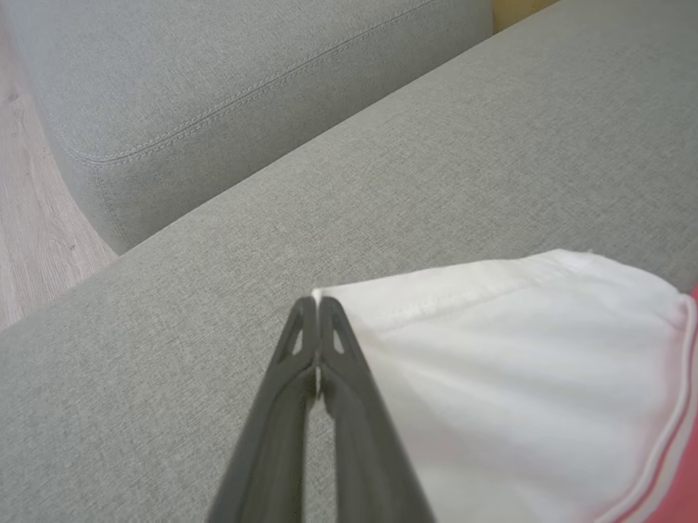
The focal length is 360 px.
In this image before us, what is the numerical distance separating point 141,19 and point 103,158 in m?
0.209

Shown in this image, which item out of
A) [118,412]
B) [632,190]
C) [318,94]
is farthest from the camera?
[318,94]

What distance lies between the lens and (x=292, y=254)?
0.693 ft

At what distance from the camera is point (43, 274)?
0.660 meters

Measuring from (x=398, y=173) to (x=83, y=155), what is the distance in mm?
319

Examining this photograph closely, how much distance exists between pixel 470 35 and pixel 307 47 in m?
0.218

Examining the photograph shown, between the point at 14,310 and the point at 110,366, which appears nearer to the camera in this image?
the point at 110,366

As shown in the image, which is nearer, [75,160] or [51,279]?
[75,160]

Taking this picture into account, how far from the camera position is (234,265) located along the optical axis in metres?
0.212

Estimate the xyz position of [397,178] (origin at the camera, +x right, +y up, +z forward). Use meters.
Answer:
(0.030, 0.054, 0.234)

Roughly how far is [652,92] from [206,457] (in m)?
0.357

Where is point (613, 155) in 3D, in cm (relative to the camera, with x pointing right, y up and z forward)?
(16.0, 6.5, 22.6)

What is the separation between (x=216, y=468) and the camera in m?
0.159

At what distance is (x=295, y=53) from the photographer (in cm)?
36.7

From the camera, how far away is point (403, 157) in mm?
242

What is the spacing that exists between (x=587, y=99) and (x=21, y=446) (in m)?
0.407

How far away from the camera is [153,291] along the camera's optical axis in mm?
210

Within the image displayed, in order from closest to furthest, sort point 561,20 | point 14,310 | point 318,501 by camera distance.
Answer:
1. point 318,501
2. point 561,20
3. point 14,310

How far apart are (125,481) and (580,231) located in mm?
264

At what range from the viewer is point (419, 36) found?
0.415 metres

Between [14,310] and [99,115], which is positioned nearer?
[99,115]

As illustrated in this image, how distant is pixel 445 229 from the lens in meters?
0.210

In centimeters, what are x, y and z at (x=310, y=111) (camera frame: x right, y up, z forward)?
(-4.3, 16.6, 38.6)
